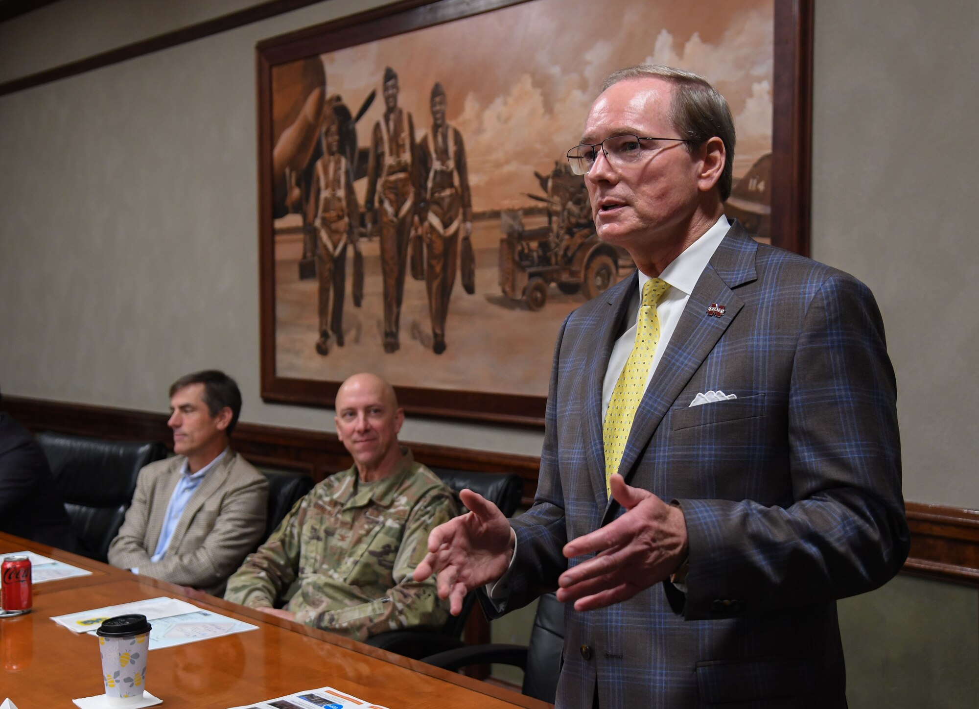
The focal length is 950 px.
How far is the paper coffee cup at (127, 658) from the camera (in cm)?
168.3
